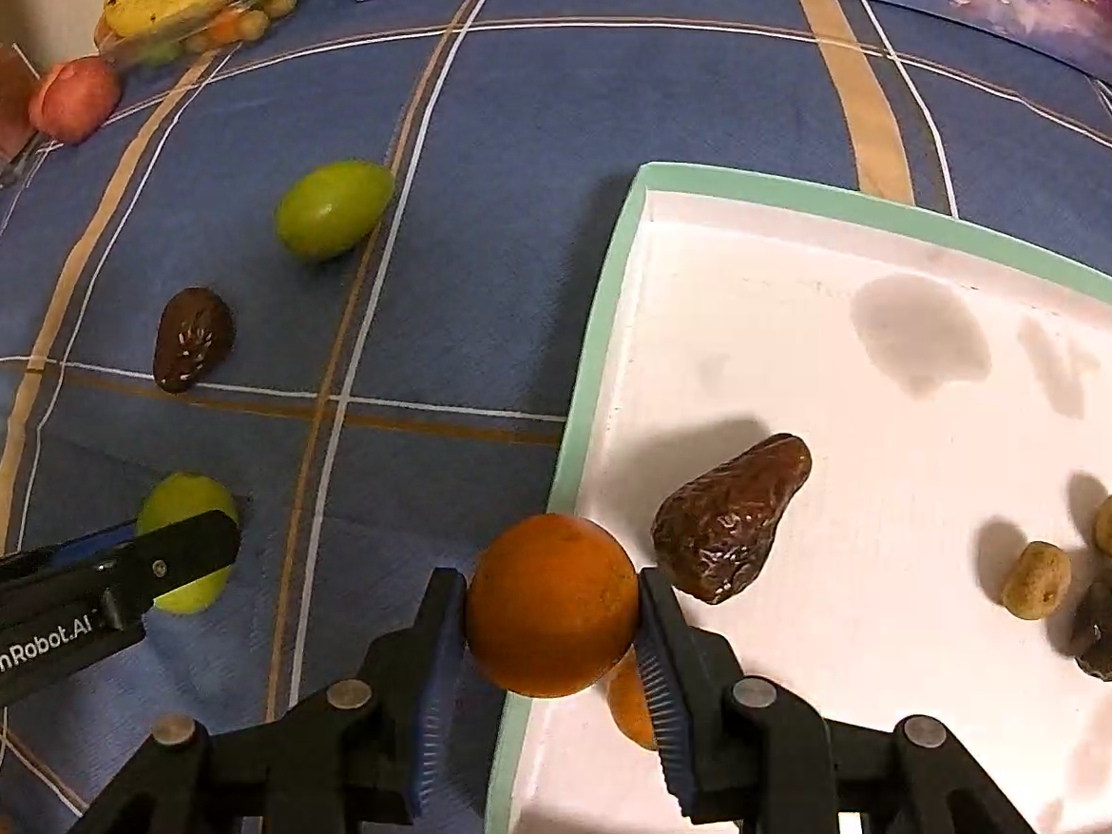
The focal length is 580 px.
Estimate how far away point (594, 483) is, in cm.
17.5
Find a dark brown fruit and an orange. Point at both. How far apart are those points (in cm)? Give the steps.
Dark brown fruit: at (717, 526), depth ~ 14.3 cm
Orange: at (553, 603), depth ~ 10.2 cm
Difference in the image plane ~ 4.3 cm
Depth difference = 14.3 - 10.2 = 4.1 cm
Straight-line distance = sqrt(difference in the image plane**2 + depth difference**2) = sqrt(4.3**2 + 4.1**2) = 5.9 cm
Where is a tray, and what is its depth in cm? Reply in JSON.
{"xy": [970, 384], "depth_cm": 16.8}
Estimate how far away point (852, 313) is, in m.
0.18
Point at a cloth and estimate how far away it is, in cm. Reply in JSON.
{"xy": [384, 410], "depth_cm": 20.2}
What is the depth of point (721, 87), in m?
0.22
